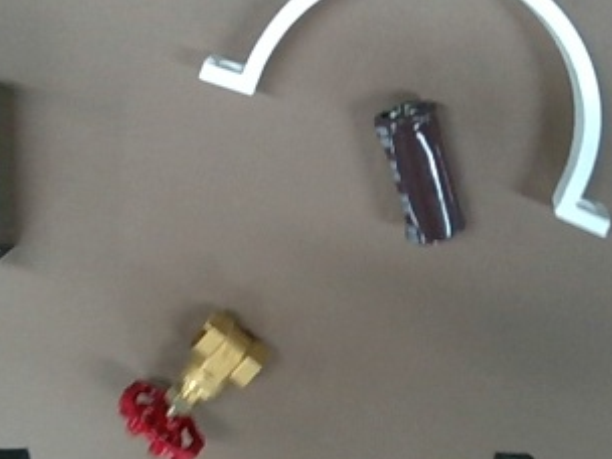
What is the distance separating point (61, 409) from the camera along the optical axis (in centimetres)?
44.6

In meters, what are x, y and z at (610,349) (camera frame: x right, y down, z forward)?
(0.157, 0.062, 0.403)

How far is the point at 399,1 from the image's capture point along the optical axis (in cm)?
34.9

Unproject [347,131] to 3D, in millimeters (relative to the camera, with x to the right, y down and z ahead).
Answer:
(20, -47, 373)

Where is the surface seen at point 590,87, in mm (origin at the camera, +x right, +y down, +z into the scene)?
(122, -61, 331)

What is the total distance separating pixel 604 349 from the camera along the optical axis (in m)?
0.403

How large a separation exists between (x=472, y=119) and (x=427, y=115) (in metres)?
0.031

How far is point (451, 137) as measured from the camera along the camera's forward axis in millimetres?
370

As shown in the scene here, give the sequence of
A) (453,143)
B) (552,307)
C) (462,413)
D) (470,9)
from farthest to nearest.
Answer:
(462,413), (552,307), (453,143), (470,9)

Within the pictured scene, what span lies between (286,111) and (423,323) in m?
0.131

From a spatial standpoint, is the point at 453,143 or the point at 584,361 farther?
the point at 584,361

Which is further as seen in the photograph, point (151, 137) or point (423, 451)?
point (423, 451)

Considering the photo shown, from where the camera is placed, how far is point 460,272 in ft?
1.295

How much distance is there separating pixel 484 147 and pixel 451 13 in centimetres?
6.5

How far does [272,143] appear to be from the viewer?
37.9cm

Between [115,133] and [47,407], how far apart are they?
0.557ft

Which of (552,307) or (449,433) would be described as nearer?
(552,307)

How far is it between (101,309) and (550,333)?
236 millimetres

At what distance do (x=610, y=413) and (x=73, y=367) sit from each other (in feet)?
0.958

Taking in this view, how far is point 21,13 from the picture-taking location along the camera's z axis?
0.365 metres

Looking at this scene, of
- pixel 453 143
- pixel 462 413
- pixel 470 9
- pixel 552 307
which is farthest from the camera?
pixel 462 413

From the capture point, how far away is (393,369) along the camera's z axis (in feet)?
1.371

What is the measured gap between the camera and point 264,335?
1.369ft
